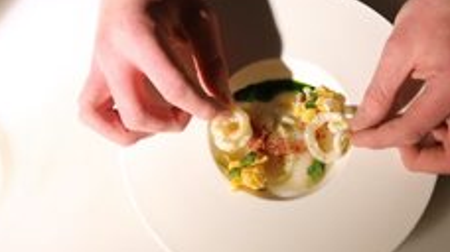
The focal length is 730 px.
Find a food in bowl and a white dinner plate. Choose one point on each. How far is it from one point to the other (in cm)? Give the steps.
Food in bowl: pixel (281, 136), depth ≈ 66.8 cm
White dinner plate: pixel (300, 223), depth ≈ 61.5 cm
Difference across the image ≈ 7.6 cm
Depth difference = 66.8 - 61.5 = 5.3 cm
Total distance = √(difference across the image² + depth difference²) = √(7.6² + 5.3²) = 9.3 cm
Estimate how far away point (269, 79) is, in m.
0.675
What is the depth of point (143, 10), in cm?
56.4
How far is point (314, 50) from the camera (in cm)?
66.0
